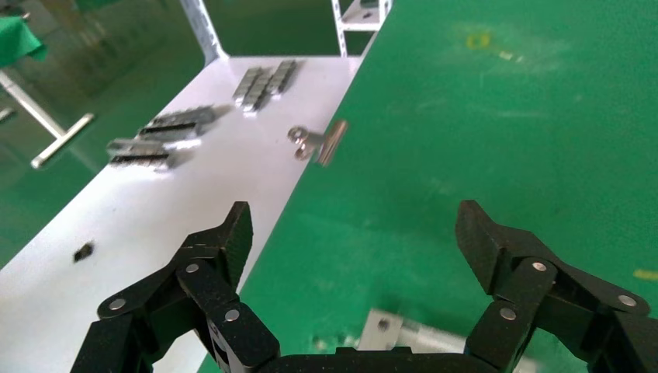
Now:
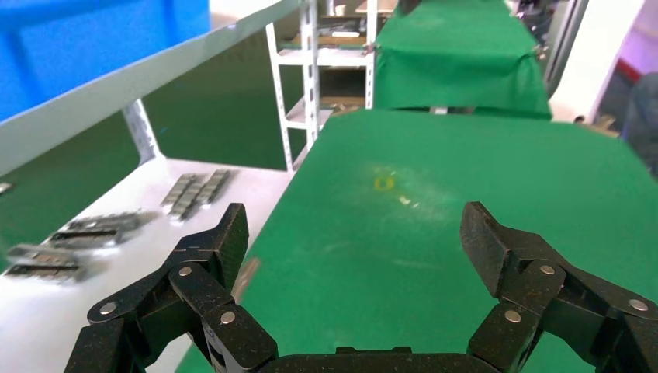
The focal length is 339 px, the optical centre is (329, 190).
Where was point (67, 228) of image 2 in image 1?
[152, 124]
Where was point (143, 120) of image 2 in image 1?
[203, 14]
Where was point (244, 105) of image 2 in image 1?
[293, 18]
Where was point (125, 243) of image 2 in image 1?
[204, 134]
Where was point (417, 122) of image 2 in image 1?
out of view
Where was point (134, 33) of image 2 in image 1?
out of view
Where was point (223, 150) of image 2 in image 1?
hidden
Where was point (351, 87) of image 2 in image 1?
out of view
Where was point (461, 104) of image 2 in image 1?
out of view
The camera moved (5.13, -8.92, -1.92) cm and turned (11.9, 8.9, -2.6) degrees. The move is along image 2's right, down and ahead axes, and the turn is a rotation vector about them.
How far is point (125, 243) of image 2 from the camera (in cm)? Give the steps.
Same point in image 1: (204, 134)
Lens distortion: small
With the camera's turn undone = (204, 134) rotated by (-11.9, -8.9, 2.6) degrees = (144, 196)
Shift in y = 196 − 243 = -47 px
Pixels from centre = 196 − 190 = 6 px
Depth = (focal length × move down − pixels from centre × move ahead) ÷ shift = (339 × (-8.92) − 6 × (-1.92)) ÷ (-47) = (-3023.88 − (-11.52)) ÷ (-47) = -3012.36 ÷ (-47) = 64.1 cm
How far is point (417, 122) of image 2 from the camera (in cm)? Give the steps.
Same point in image 1: out of view, so can't triangulate
Estimated depth ≈ 73.2 cm
